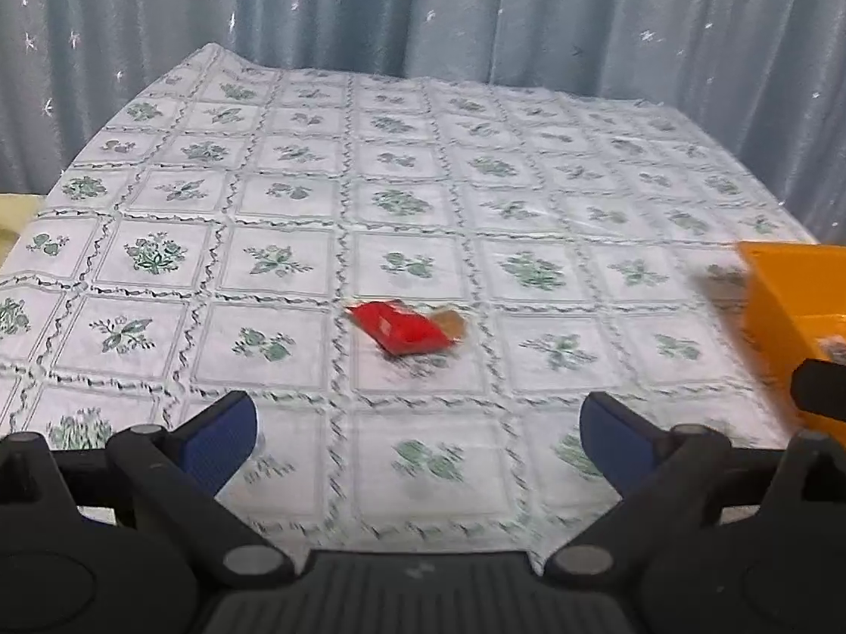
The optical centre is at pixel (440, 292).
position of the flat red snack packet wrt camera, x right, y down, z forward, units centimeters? (-0.8, 4.0, 35.1)
